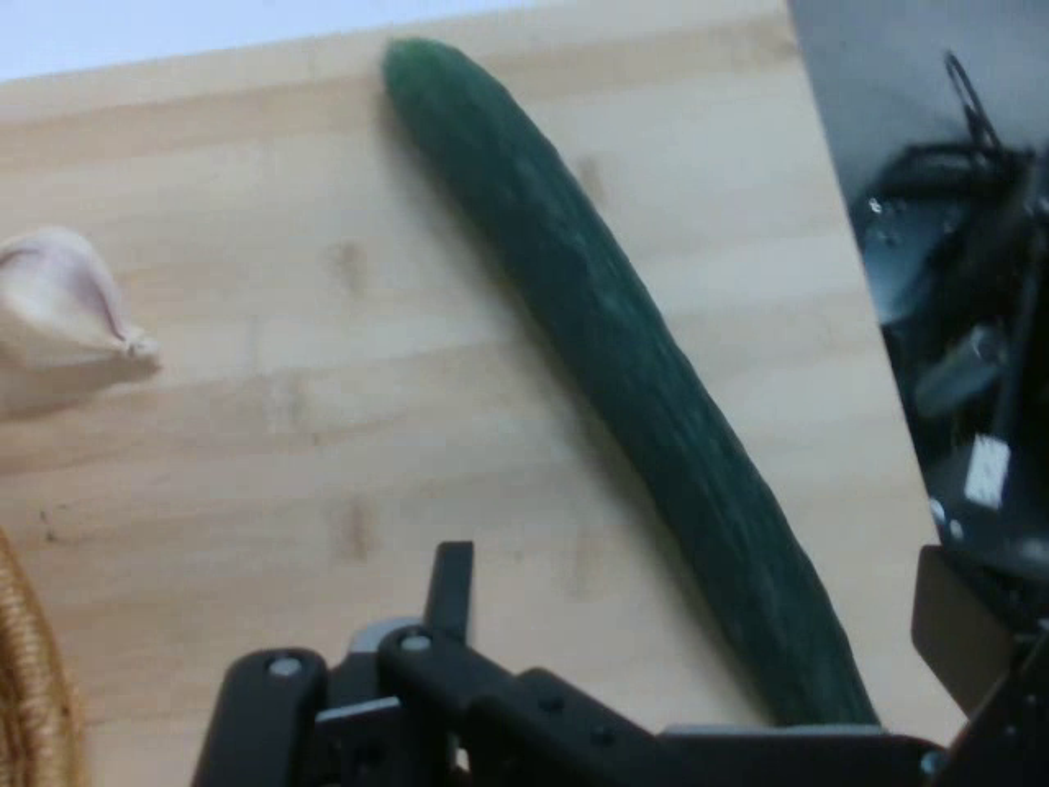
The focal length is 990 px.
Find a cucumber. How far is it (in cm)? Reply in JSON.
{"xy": [479, 140], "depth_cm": 34.8}
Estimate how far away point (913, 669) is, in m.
0.326
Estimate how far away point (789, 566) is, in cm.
31.0
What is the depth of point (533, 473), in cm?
34.3
